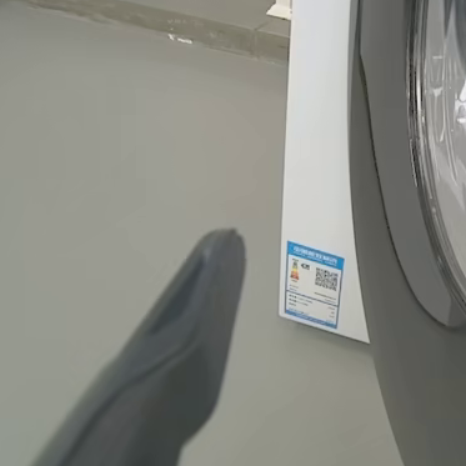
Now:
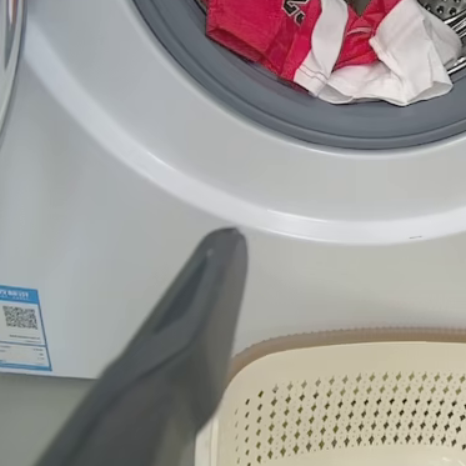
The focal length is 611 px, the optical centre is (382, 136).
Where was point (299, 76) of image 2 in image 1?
out of view
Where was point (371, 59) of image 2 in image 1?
out of view
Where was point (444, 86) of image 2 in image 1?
out of view
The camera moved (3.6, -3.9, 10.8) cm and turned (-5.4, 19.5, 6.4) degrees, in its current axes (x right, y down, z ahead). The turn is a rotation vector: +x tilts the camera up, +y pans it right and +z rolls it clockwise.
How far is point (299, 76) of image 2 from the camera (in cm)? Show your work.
Same point in image 1: out of view, so can't triangulate
Depth by eye ~ 45.0 cm
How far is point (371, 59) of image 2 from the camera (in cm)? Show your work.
Same point in image 1: out of view, so can't triangulate
Depth by eye ~ 47.5 cm
